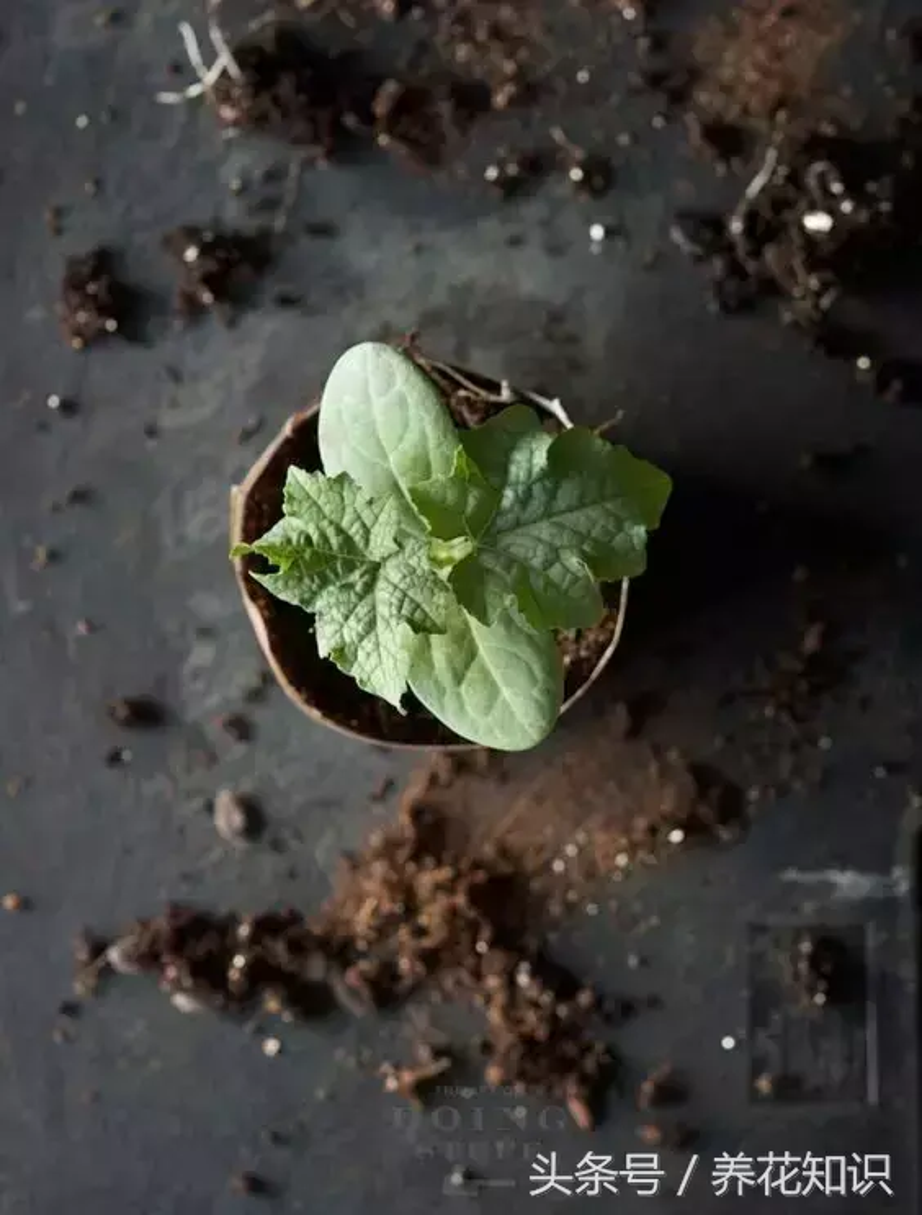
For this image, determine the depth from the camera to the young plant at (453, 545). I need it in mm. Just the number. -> 386
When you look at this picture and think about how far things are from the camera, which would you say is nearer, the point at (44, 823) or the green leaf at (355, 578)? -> green leaf at (355, 578)
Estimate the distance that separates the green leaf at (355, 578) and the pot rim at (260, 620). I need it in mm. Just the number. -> 54
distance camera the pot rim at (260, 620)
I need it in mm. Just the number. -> 436
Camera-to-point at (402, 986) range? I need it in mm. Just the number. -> 477
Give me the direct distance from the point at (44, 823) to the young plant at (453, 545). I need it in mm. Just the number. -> 146
